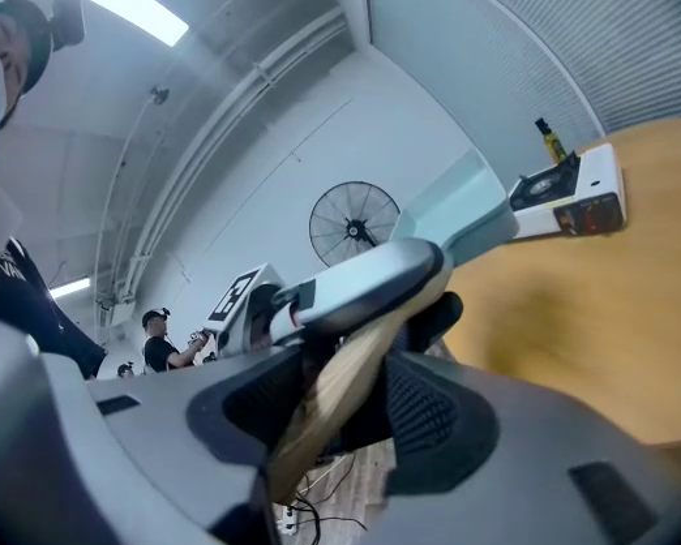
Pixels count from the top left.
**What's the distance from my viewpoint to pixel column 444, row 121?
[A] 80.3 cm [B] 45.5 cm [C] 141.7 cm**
[C] 141.7 cm

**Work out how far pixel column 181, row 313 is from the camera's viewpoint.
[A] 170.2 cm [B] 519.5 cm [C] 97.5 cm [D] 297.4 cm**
[D] 297.4 cm

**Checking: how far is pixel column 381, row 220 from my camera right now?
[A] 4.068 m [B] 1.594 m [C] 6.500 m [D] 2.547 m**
[B] 1.594 m

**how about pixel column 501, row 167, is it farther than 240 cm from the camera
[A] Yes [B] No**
[B] No

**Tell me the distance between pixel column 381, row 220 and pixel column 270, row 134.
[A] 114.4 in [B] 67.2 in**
[B] 67.2 in

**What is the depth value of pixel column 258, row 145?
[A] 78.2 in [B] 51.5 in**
[A] 78.2 in

